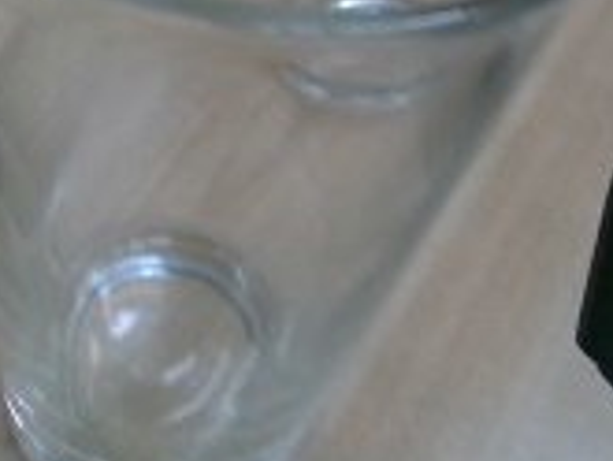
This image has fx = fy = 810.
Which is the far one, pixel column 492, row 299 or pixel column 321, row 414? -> pixel column 492, row 299
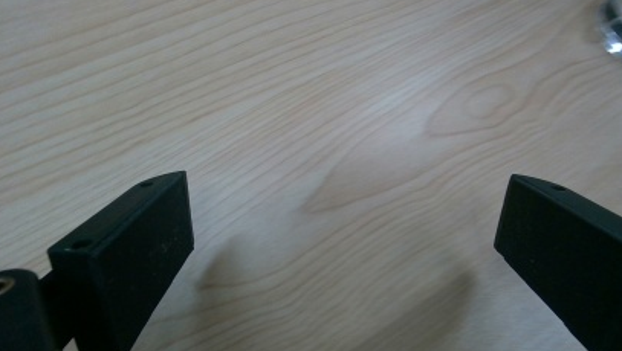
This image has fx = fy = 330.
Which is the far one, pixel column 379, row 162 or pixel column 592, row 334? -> pixel column 379, row 162
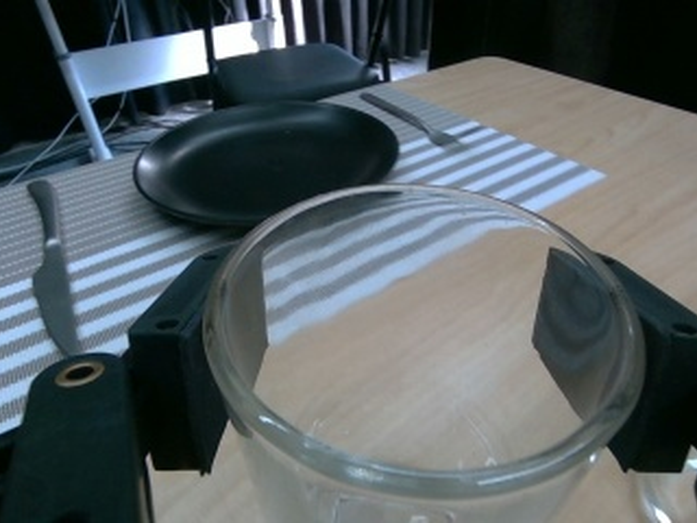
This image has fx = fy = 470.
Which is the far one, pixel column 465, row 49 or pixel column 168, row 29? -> pixel column 168, row 29
